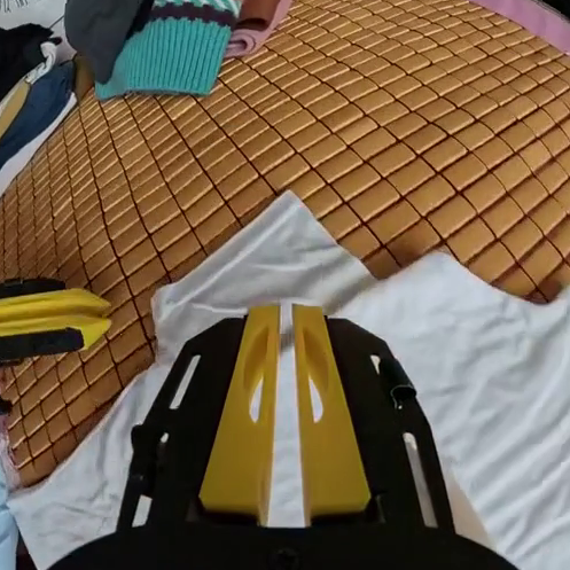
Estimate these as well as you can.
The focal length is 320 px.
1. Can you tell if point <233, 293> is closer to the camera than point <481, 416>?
nope
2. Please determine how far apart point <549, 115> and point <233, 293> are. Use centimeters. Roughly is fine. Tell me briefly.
35 centimeters or so.
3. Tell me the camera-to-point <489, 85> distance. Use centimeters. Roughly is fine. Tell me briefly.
Somewhere near 25 centimeters.
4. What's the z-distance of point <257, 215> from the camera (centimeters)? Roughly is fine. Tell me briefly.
About 26 centimeters from the camera.
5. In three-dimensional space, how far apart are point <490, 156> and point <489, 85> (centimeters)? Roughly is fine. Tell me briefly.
Just about 11 centimeters.
